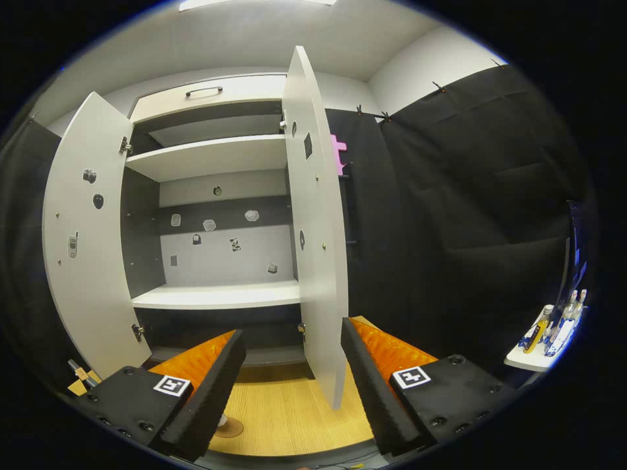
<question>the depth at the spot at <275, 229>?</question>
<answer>Around 785 mm</answer>
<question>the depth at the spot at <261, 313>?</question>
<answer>Around 780 mm</answer>
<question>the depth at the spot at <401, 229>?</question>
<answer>Around 1129 mm</answer>
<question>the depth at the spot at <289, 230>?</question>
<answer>Around 797 mm</answer>
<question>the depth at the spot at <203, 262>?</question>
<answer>Around 714 mm</answer>
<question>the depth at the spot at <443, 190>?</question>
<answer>Around 933 mm</answer>
